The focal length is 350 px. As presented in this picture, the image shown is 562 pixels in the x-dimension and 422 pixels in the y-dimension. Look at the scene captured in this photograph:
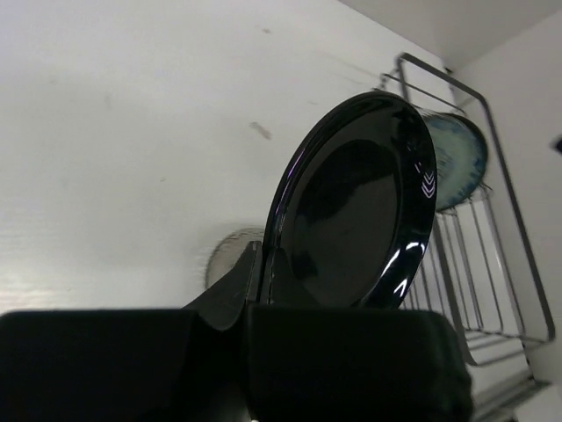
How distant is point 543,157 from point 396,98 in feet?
2.38

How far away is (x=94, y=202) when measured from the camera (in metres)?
0.29

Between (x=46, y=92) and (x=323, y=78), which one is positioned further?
(x=323, y=78)

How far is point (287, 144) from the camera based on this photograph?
44.7cm

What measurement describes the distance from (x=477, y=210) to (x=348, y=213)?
63.1 cm

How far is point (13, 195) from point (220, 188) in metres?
0.18

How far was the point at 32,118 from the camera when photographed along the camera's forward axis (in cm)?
28.6

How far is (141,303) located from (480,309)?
57.4cm

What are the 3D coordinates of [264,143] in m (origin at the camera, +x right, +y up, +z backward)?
(-0.020, 0.087, -0.425)

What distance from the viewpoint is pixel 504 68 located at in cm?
78.3

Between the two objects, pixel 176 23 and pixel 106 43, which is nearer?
pixel 106 43

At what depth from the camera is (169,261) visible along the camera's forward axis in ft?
1.05

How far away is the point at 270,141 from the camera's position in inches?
16.99

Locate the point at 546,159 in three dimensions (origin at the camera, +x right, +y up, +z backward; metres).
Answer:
(0.550, 0.113, -0.706)

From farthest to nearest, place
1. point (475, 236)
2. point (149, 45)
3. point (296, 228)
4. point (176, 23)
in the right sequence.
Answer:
point (475, 236) > point (176, 23) > point (149, 45) > point (296, 228)

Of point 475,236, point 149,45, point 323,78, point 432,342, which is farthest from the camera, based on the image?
point 475,236

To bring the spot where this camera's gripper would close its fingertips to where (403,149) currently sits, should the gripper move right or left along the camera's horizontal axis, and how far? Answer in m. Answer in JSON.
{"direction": "right", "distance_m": 0.080}

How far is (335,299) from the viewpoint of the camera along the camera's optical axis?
203 millimetres

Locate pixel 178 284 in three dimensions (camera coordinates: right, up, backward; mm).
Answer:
(-94, -65, -317)

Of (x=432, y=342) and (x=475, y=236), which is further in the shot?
(x=475, y=236)

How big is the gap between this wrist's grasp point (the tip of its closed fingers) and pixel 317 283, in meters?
0.05

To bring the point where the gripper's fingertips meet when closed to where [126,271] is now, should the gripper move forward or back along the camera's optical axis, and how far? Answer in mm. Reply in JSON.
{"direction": "forward", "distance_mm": 146}

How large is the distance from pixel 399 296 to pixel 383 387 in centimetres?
21.3

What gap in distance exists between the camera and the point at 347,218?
196 millimetres

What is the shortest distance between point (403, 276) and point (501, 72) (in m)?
0.79

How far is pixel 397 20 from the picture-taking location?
0.69 m

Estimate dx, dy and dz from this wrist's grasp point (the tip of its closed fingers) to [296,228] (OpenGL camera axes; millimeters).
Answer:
(13, 10, -17)
